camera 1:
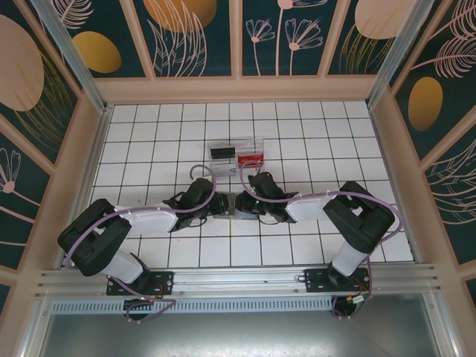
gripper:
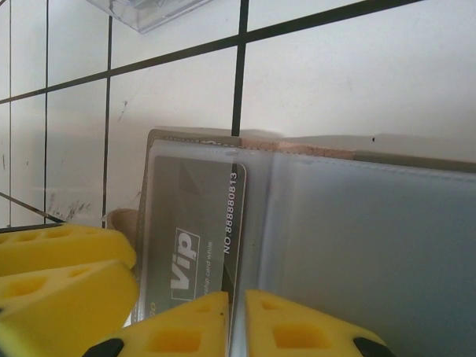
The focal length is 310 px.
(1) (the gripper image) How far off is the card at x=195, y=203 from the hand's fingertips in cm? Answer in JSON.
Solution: {"answer_cm": 4.3}
